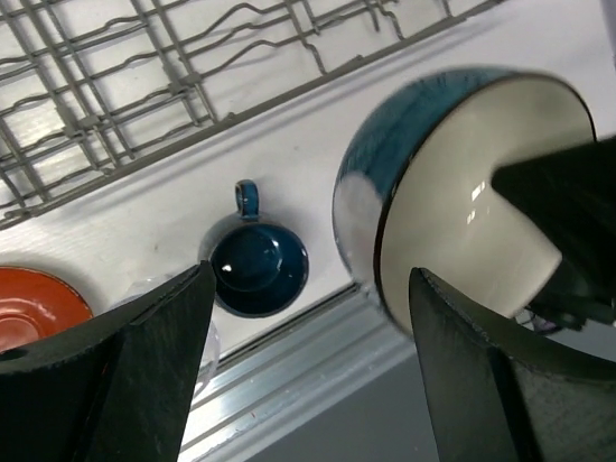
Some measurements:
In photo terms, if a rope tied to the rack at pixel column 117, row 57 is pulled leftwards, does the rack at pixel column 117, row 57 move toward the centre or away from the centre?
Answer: away from the centre
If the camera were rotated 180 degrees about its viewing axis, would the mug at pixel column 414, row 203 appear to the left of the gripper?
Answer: yes
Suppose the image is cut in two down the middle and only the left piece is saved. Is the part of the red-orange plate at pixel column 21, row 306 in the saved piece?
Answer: yes
